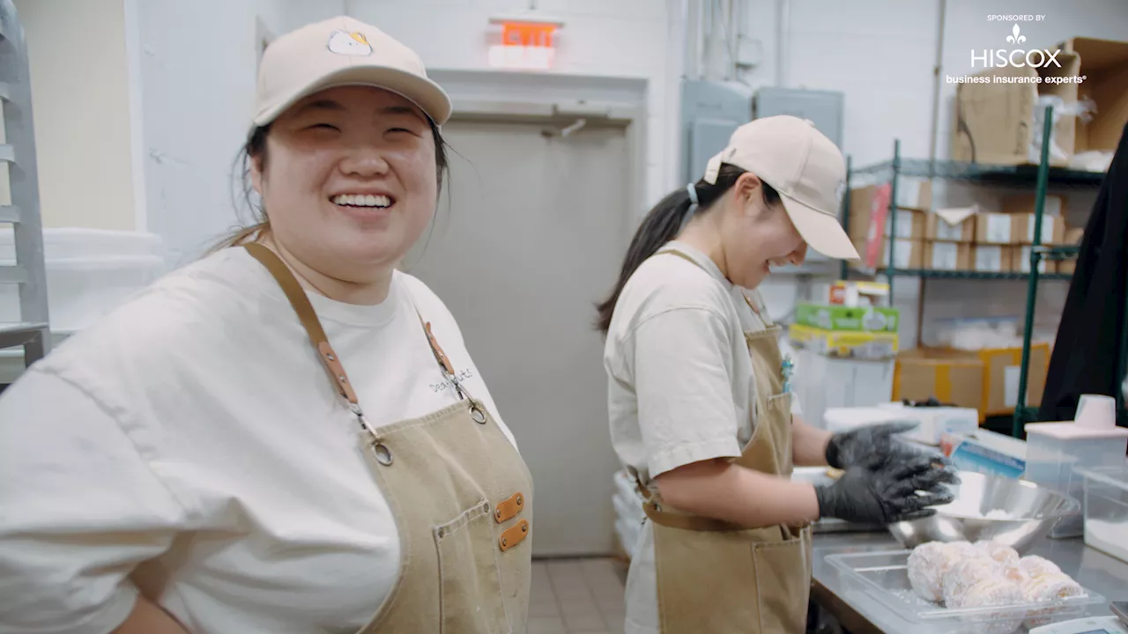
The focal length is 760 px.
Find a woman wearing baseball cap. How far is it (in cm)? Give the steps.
Pixel: (734, 396)
Edges: (739, 129), (739, 630)
Apparent size = 630 - 129 = 501 px
Actual size ≈ 70.3 cm
Depth = focal length * actual size / apparent size = 760 * 70.3 / 501 = 106.6 cm
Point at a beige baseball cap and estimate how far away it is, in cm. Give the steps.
Pixel: (342, 68)
Edges: (258, 65), (446, 92)
Apparent size = sqrt((446 - 258)^2 + (92 - 65)^2) = 190 px
Actual size ≈ 17.7 cm
Depth = focal length * actual size / apparent size = 760 * 17.7 / 190 = 70.8 cm
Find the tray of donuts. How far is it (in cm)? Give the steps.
Pixel: (967, 583)
Edges: (827, 558), (1102, 597)
Apparent size = sqrt((1102 - 827)^2 + (597 - 558)^2) = 278 px
Actual size ≈ 37.5 cm
Depth = focal length * actual size / apparent size = 760 * 37.5 / 278 = 102.5 cm
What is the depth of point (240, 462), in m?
0.65
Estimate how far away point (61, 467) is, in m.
0.56
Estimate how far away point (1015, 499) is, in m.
1.28
